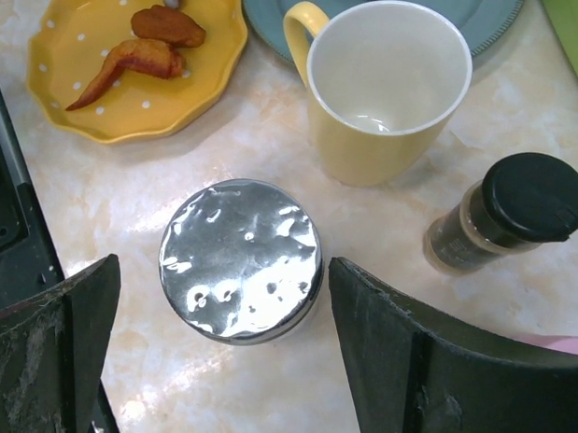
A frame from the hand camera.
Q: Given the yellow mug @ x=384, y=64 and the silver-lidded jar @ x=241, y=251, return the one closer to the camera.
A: silver-lidded jar
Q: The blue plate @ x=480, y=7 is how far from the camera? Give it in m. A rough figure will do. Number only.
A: 0.30
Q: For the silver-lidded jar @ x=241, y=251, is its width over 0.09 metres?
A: Nope.
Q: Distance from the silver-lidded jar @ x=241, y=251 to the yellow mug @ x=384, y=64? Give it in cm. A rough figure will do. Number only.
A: 18
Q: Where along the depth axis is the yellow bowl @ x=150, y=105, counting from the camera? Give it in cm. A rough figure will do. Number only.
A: 33
